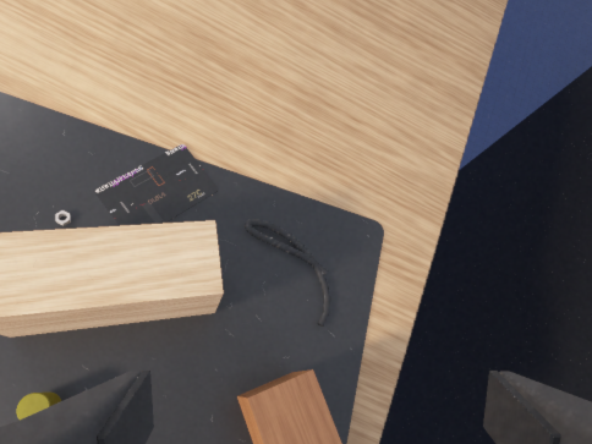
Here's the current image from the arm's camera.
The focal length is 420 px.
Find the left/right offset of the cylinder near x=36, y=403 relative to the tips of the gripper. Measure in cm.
Taken left-right from the claw, the cylinder near x=36, y=403 is located 16.8cm left.
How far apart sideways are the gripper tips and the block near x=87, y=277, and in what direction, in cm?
The horizontal offset in the image from the tool tip to the block near x=87, y=277 is 12.8cm left.
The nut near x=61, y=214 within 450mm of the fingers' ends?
Yes
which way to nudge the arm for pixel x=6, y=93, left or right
Relative to my fingers, pixel x=6, y=93 is on my left.
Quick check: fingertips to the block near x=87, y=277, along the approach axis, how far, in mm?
Ignoring sideways offset, the block near x=87, y=277 is ahead of the fingertips along the gripper's pointing direction by 136mm.
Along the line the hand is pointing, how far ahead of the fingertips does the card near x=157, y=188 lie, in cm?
Moving straight along its axis, the tool tip reaches the level of the card near x=157, y=188 after 25.5cm.
